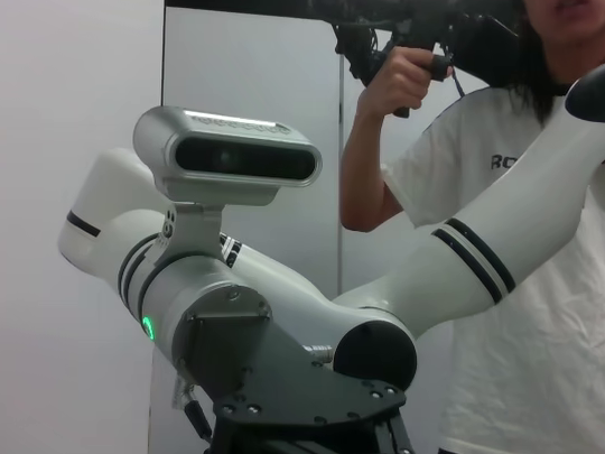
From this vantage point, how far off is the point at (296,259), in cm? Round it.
149 cm

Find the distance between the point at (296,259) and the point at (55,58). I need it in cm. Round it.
76 cm

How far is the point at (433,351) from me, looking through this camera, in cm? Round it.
155 cm

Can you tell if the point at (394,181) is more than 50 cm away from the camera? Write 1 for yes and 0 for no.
1

